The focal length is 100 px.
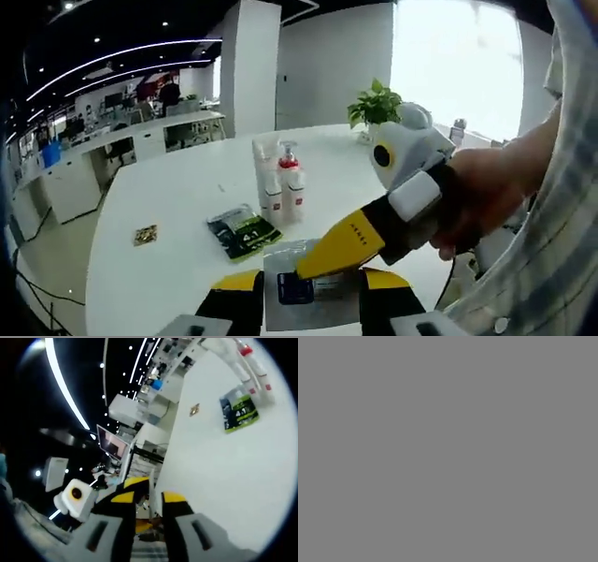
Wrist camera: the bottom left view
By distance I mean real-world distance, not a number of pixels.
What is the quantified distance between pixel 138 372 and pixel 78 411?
4475 millimetres

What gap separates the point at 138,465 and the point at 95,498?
67.13 inches

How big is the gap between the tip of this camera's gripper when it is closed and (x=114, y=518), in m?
0.078

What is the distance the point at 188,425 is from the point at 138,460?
1547 millimetres

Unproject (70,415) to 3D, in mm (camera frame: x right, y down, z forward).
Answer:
(-2217, -949, 1983)

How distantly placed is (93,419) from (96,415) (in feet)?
0.822

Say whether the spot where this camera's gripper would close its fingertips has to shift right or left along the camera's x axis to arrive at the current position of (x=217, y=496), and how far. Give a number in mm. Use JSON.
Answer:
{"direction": "right", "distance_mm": 146}

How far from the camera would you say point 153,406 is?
10.933 ft

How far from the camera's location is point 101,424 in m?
4.641

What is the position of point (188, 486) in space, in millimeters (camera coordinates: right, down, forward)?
(124, 117, 275)

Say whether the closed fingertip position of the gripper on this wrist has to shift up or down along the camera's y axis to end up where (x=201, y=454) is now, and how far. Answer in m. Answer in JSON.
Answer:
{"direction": "up", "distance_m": 0.037}

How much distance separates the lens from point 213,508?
0.511ft

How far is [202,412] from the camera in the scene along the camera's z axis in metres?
0.341

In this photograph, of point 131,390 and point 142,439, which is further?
point 131,390

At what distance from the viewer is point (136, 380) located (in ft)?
15.116

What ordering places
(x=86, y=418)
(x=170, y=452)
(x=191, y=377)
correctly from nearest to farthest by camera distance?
(x=170, y=452) → (x=191, y=377) → (x=86, y=418)

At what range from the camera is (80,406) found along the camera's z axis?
2340 millimetres

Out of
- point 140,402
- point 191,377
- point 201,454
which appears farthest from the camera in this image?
point 140,402

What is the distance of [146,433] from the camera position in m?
1.983

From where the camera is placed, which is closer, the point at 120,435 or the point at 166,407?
the point at 166,407

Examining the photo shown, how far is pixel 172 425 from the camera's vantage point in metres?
2.535

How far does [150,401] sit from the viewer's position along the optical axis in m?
3.105

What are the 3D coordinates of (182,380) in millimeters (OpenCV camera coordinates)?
(863, -1789, 1962)

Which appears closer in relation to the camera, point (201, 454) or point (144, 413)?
point (201, 454)

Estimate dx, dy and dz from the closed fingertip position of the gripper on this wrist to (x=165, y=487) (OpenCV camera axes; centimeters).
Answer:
(5.8, 10.9, 27.0)

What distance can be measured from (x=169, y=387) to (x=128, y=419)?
275.7 cm

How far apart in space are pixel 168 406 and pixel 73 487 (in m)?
3.917
